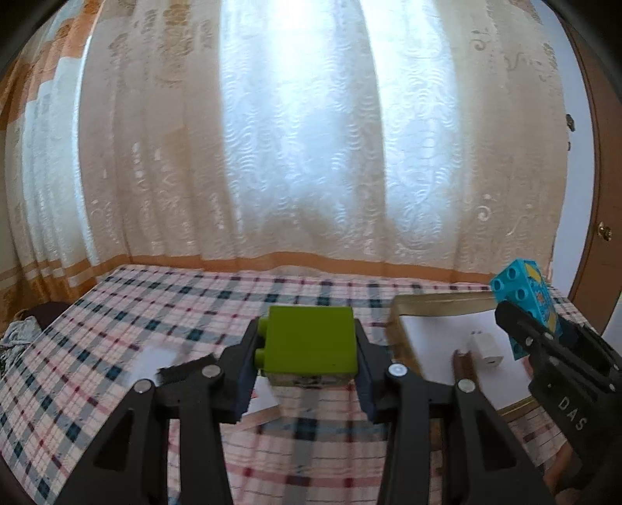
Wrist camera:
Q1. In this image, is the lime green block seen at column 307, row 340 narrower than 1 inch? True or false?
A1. false

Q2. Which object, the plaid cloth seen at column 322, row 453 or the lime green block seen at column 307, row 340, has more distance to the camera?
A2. plaid cloth

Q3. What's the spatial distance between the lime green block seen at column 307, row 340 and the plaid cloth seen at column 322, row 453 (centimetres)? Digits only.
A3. 15.0

